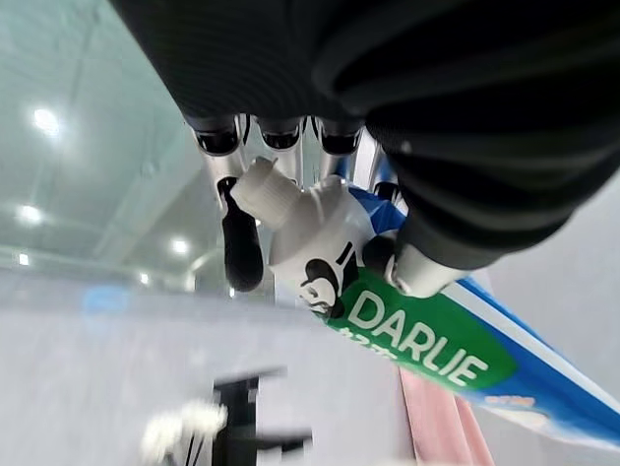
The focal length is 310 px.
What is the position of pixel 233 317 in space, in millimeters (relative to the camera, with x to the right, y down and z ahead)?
(-119, 133, 480)

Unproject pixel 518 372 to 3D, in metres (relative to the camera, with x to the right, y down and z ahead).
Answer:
(0.081, 0.054, 0.116)

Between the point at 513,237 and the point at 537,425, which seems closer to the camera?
the point at 513,237

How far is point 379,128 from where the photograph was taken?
0.208ft

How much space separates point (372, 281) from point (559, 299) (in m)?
1.267

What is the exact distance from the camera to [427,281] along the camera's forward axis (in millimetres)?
87

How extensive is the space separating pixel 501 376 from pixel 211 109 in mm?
138

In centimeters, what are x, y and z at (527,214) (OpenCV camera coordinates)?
(3.9, -0.3, 5.5)

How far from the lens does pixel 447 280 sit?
3.41 inches

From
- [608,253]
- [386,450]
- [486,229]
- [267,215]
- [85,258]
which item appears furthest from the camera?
[608,253]

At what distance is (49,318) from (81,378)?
0.240ft

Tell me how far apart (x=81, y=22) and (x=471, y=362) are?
0.442 meters

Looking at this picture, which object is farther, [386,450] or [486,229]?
[386,450]

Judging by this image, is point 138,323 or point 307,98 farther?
point 138,323

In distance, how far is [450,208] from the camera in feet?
0.201

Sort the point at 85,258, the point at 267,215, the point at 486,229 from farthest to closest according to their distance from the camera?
the point at 85,258
the point at 267,215
the point at 486,229

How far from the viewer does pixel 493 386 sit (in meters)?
0.119

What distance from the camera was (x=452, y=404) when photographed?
0.666 metres

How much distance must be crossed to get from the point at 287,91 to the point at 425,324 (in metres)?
0.090

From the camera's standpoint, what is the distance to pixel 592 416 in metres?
0.116

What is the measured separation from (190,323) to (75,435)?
0.163m

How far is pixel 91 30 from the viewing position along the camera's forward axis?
0.332 metres

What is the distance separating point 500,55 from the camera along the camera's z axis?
4.6 centimetres
